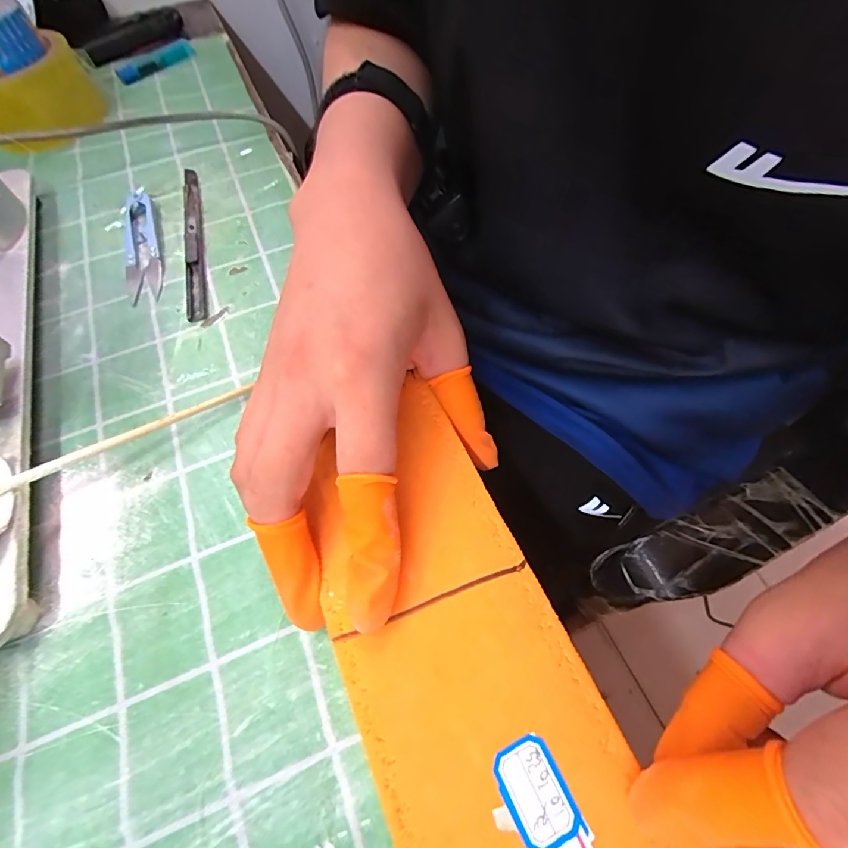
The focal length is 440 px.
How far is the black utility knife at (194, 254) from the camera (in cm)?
31.4
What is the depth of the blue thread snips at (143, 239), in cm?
31.0
